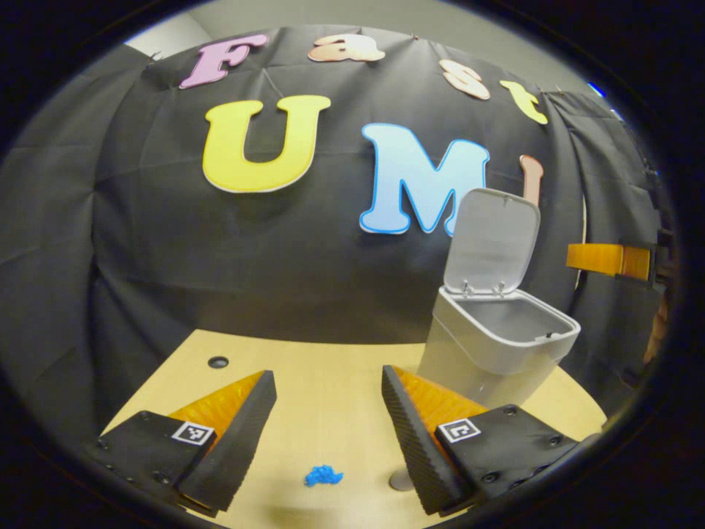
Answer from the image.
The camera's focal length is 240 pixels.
Question: Is the gap between the camera and the surface at (x=197, y=148) smaller than 37 cm? Write 1 for yes and 0 for no.
Answer: 0

Question: Kindly provide the distance between the surface at (x=225, y=239) and the surface at (x=447, y=234). Report lengths in centimetres. Digits only.
Answer: 60.1

Question: is the surface at (x=231, y=297) further away than 24 cm from cam
Write 1 for yes and 0 for no.
Answer: 1

Question: Taking the surface at (x=225, y=239) as the closer one, how much farther is the surface at (x=352, y=349)? Report lengths in centimetres. Digits only.
Answer: 9.8

Question: Tell me: the surface at (x=228, y=171) or the surface at (x=229, y=321), which is nearer the camera?
Answer: surface at (x=228, y=171)

Question: what depth is the surface at (x=447, y=234) at
Report lengths in centimetres. Digits only.
Answer: 60.6

Question: Let me check the distance from the surface at (x=231, y=297) to the surface at (x=197, y=148). Report lengths in centimetres. Digits only.
Answer: 51.2

Question: Kindly provide the distance between the surface at (x=228, y=171) and the surface at (x=229, y=321). Report lengths in centimetres. Digits only.
Answer: 48.6

